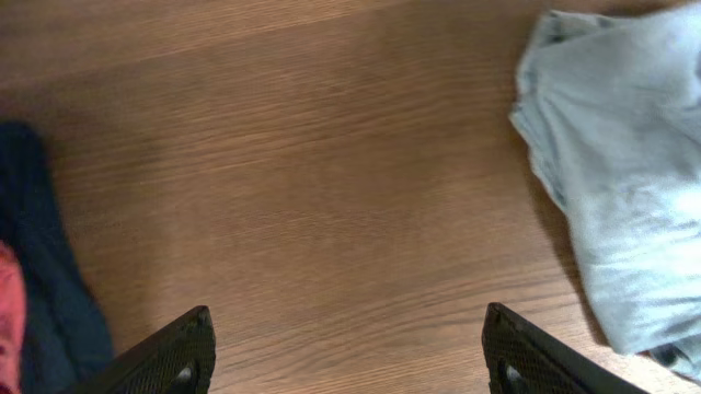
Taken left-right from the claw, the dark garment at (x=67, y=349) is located 19.2 cm left.
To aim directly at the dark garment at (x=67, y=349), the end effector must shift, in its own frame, down.
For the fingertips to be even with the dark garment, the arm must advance 9.7 cm.
